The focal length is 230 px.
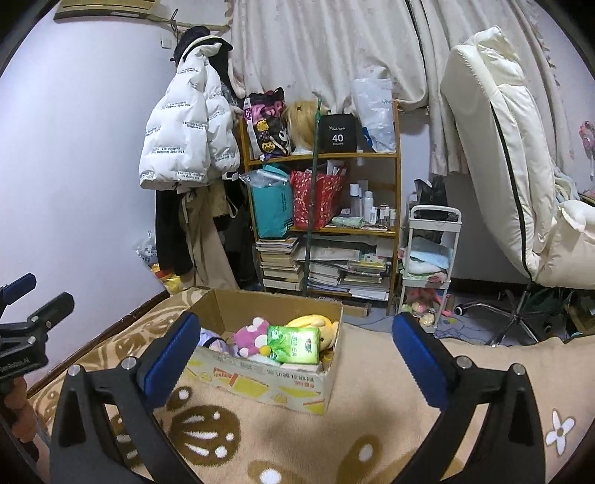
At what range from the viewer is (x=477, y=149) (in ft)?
1.77

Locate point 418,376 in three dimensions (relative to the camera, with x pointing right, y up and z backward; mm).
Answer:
(50, -53, -72)

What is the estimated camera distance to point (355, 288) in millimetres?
1078

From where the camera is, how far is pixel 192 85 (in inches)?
28.74

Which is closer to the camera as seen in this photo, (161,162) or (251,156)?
(161,162)

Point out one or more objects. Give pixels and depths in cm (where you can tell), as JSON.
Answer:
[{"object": "green tissue pack", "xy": [295, 344], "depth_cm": 29.8}, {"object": "open cardboard box", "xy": [260, 380], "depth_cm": 25.8}, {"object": "yellow plush", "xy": [316, 323], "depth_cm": 33.4}, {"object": "tan blanket", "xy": [334, 447]}, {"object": "pink plush", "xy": [250, 336], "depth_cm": 37.5}]

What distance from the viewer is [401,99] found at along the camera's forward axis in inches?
31.45

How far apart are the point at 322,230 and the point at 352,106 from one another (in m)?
0.58

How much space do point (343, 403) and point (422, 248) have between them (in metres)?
0.74

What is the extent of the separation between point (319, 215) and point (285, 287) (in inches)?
16.83

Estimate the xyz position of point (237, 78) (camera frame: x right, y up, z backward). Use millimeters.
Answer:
(-325, 930, -988)

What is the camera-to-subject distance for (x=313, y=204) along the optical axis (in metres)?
0.92

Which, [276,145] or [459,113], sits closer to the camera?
[459,113]

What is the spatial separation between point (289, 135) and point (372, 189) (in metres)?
0.48

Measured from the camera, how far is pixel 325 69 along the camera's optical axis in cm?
87.2

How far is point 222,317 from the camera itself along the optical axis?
1.422ft

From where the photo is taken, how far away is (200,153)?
30.77 inches

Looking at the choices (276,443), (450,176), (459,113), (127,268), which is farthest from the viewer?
(127,268)
